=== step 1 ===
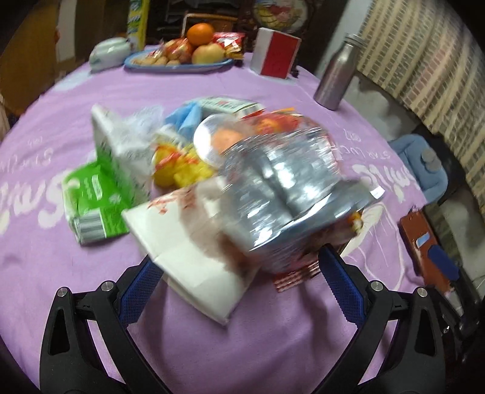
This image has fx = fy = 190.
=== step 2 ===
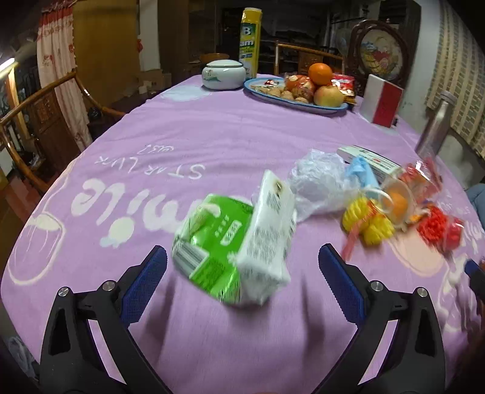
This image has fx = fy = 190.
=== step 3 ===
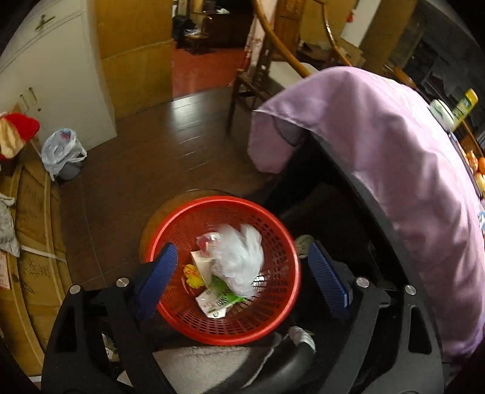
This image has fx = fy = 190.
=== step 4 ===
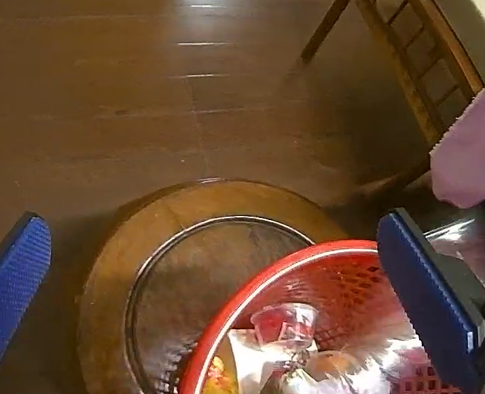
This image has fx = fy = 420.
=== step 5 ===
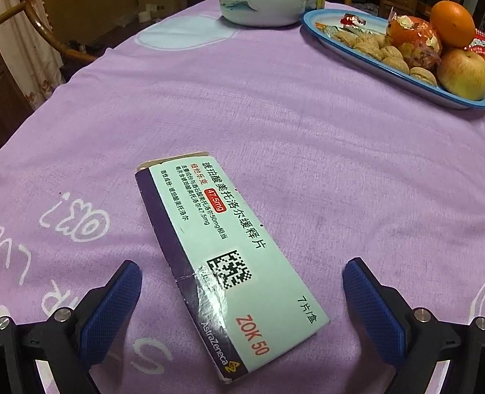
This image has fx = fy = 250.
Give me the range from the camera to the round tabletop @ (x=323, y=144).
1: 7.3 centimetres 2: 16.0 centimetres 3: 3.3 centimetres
2
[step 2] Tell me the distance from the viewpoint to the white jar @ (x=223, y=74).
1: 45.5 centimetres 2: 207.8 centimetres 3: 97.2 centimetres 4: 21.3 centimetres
1
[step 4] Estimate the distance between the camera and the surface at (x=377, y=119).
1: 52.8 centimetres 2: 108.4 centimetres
2
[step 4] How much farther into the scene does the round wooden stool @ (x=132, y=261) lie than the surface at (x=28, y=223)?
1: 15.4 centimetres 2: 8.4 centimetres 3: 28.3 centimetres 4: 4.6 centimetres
3
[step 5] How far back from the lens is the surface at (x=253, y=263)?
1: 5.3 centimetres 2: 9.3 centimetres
2
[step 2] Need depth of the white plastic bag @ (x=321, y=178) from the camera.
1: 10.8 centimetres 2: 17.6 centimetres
2
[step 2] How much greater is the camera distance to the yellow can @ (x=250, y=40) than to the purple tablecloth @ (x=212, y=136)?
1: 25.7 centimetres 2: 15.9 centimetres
2
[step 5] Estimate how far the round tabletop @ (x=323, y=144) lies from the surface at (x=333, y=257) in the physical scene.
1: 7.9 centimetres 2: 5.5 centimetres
1
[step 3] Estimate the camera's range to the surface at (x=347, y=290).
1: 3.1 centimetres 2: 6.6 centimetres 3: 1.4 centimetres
2
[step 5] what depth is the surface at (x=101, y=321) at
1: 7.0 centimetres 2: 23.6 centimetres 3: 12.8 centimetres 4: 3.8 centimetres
1
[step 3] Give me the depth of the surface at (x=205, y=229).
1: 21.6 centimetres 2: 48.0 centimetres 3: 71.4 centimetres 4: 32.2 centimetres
4
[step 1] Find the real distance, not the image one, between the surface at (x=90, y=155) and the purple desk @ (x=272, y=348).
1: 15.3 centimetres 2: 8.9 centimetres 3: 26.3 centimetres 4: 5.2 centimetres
3
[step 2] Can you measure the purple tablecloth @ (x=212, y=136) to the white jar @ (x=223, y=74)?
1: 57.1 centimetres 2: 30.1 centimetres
2
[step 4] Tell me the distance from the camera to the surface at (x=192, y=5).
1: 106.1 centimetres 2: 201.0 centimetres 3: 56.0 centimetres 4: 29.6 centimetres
1
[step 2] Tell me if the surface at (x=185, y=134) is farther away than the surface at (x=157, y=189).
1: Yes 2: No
1
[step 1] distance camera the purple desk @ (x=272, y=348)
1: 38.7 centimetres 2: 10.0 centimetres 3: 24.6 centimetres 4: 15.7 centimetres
2
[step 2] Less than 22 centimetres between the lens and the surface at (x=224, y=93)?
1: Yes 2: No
2
